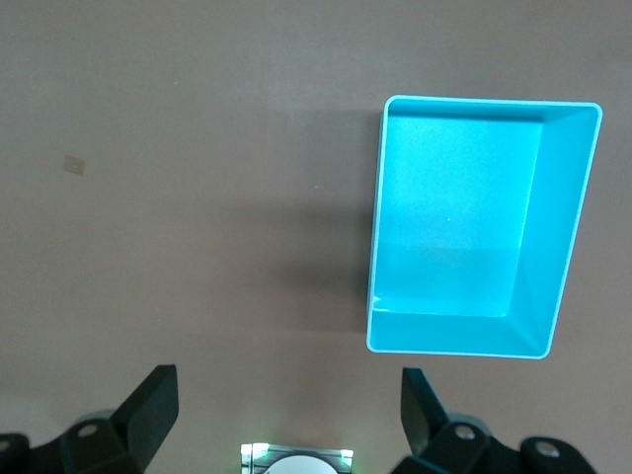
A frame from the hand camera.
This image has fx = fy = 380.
extra depth of the surface at (x=265, y=401) over the bin at (x=474, y=228) (cm): 8.9
the surface at (x=470, y=200) depth (from camera) (cm): 54.8
distance camera to the surface at (x=231, y=97) (cm): 52.0
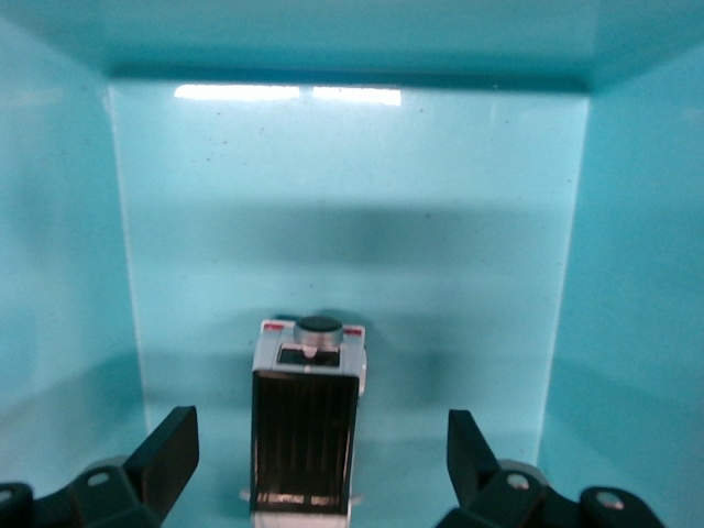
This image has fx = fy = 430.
extra depth of the white jeep toy at (x=306, y=422) over the surface at (x=155, y=508) (cm): 5.4
the surface at (x=418, y=410) depth (from camera) (cm): 23.4
distance camera to the surface at (x=543, y=282) (cm): 21.8
